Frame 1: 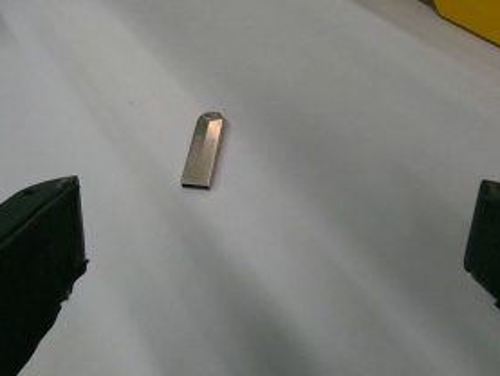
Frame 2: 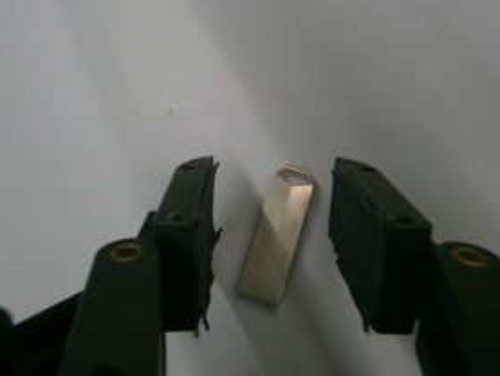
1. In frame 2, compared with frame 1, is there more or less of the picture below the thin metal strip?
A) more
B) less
B
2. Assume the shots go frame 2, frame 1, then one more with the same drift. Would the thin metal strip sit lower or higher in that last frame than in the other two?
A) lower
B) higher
B
